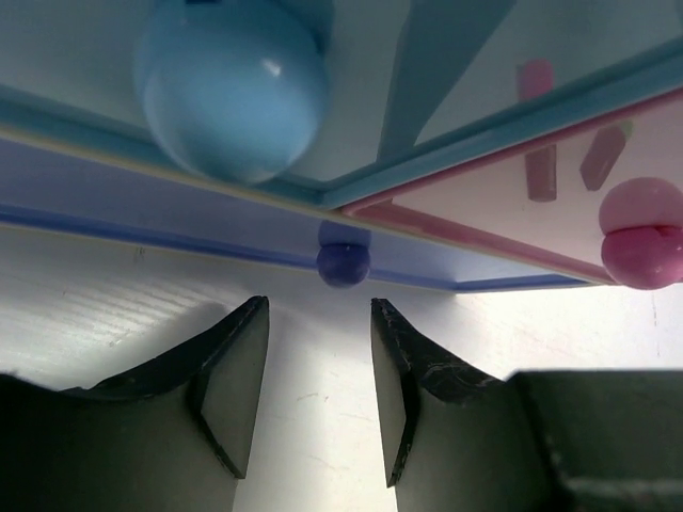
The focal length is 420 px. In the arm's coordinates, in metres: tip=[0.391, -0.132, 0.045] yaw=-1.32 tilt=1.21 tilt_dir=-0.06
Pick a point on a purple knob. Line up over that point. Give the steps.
Purple knob: at (343, 261)
Spot straight below the gripper: (269, 313)
Error right in the image ≈ 0.003 m
Error up in the image ≈ 0.015 m
Image right, in the arm's axes = (cos(yaw), sin(yaw)) = (cos(-1.32), sin(-1.32)) = (0.248, -0.969)
Image up, in the arm's axes = (-sin(yaw), cos(yaw)) = (0.969, 0.248)
Move = error right × image right + error up × image up = 0.003 × (0.248, -0.969) + 0.015 × (0.969, 0.248) = (0.015, 0.001) m
Target = tip + move = (0.391, -0.132) + (0.015, 0.001) = (0.406, -0.131) m
Length of the move = √(0.015² + 0.001²) = 0.015 m
Lined up before the move (within 0.02 m)? 0.015 < 0.02, so yes
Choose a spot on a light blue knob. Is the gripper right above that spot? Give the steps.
Light blue knob: at (233, 91)
Spot straight below the gripper: (269, 313)
Error right in the image ≈ -0.074 m
Error up in the image ≈ 0.011 m
Image right, in the arm's axes = (cos(yaw), sin(yaw)) = (cos(-1.32), sin(-1.32)) = (0.248, -0.969)
Image up, in the arm's axes = (-sin(yaw), cos(yaw)) = (0.969, 0.248)
Move = error right × image right + error up × image up = -0.074 × (0.248, -0.969) + 0.011 × (0.969, 0.248) = (-0.008, 0.074) m
Target = tip + move = (0.391, -0.132) + (-0.008, 0.074) = (0.383, -0.058) m
Length of the move = √((-0.008)² + 0.074²) = 0.074 m
Lined up (within 0.02 m)? 0.074 ≥ 0.02, so no
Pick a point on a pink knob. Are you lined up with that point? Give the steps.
Pink knob: at (644, 240)
Spot straight below the gripper: (269, 313)
Error right in the image ≈ 0.031 m
Error up in the image ≈ 0.011 m
Image right, in the arm's axes = (cos(yaw), sin(yaw)) = (cos(-1.32), sin(-1.32)) = (0.248, -0.969)
Image up, in the arm's axes = (-sin(yaw), cos(yaw)) = (0.969, 0.248)
Move = error right × image right + error up × image up = 0.031 × (0.248, -0.969) + 0.011 × (0.969, 0.248) = (0.018, -0.027) m
Target = tip + move = (0.391, -0.132) + (0.018, -0.027) = (0.409, -0.159) m
Length of the move = √(0.018² + (-0.027)²) = 0.032 m
Lined up (within 0.02 m)? 0.032 ≥ 0.02, so no
